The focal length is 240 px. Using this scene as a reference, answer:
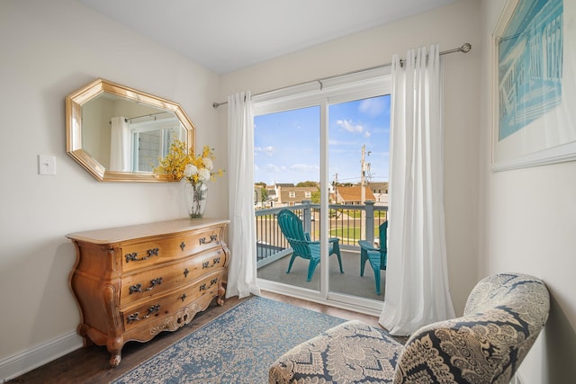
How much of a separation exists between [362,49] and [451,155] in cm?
124

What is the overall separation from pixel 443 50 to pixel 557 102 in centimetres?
146

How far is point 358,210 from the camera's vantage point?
8.23ft

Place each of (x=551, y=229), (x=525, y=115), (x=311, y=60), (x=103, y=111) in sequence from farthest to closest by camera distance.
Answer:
(x=311, y=60), (x=103, y=111), (x=525, y=115), (x=551, y=229)

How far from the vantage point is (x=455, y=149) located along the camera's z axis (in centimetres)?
192

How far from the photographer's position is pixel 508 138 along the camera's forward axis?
1.24 meters

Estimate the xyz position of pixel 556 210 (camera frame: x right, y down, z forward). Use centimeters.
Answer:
(93, 7, 84)

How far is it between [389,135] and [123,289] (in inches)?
95.0

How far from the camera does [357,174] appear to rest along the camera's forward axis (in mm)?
2424

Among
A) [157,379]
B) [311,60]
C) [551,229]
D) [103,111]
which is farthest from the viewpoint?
[311,60]

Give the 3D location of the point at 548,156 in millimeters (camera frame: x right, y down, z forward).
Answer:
(903, -122, 844)

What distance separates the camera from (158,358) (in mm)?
1694

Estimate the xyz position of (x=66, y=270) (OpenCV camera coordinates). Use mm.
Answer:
(-1632, 576, 1790)

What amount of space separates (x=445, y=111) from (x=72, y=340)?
11.0 ft

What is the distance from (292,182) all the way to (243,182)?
550mm

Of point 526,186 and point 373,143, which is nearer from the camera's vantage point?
point 526,186

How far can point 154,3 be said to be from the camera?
190 cm

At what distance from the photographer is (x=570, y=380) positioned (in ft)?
2.47

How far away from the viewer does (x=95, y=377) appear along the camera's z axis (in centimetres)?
153

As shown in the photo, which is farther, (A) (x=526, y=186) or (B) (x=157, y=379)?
(B) (x=157, y=379)

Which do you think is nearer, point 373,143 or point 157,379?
point 157,379

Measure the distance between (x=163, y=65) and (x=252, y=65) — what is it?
943 mm

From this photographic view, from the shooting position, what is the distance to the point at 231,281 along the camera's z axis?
2736 mm
